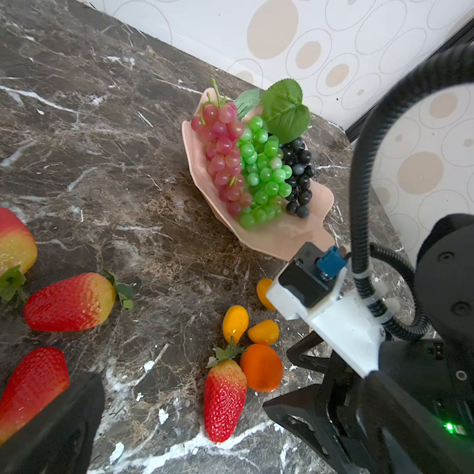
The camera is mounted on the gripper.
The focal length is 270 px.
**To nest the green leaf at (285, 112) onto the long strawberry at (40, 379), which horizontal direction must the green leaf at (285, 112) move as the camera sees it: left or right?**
left

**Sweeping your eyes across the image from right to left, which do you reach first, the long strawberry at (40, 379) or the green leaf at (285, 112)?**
the green leaf

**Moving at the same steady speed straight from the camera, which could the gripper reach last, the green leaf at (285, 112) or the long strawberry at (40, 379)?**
the green leaf

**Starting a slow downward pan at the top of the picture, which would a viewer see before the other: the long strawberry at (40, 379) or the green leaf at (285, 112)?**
the green leaf

